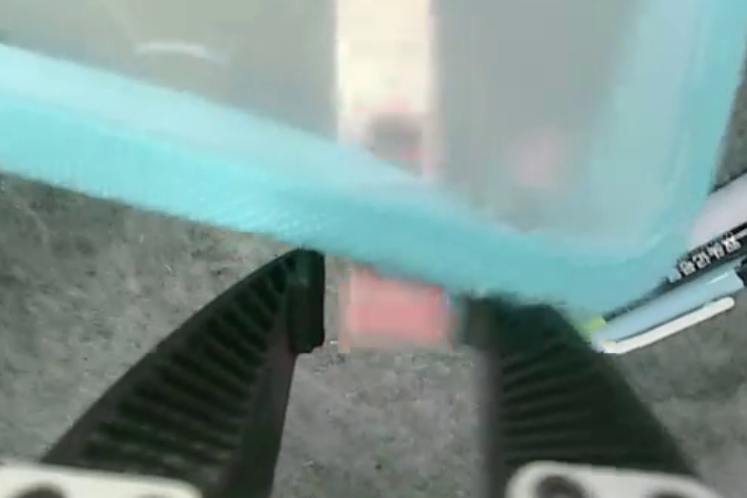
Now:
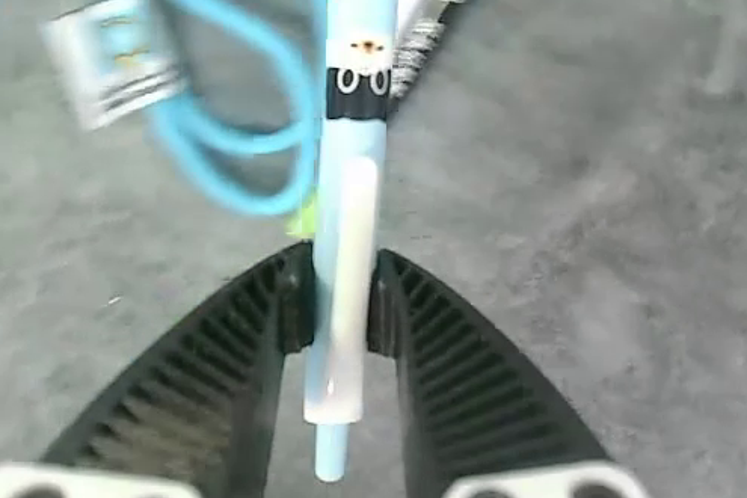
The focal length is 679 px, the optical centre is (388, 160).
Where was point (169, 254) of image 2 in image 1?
hidden
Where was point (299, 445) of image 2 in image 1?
[428, 472]
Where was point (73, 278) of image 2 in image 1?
hidden
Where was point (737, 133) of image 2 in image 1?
out of view
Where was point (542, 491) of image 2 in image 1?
on the gripper
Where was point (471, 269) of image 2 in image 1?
hidden
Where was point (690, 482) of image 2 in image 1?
out of view
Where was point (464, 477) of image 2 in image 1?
on the gripper
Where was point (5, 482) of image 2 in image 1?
on the gripper
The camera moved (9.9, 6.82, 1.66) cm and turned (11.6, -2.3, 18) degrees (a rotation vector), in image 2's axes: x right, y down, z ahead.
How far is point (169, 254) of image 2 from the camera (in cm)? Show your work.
Match in image 1: hidden, so can't triangulate
Estimated depth ≈ 20.9 cm
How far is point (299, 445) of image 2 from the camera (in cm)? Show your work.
Match in image 1: (428, 472)
Lens distortion: small
With the camera's turn undone = (428, 472) rotated by (-11.6, 2.3, -18) degrees = (592, 621)
Disparity in x = 592 − 299 = 293 px
Pixels from centre = 592 − 388 = 204 px
Depth = (focal length × move right − pixels from centre × move ahead) ÷ disparity = (679 × 9.9 − 204 × 1.66) ÷ 293 = (6722.1 − 338.64) ÷ 293 = 6383.46 ÷ 293 = 21.8 cm
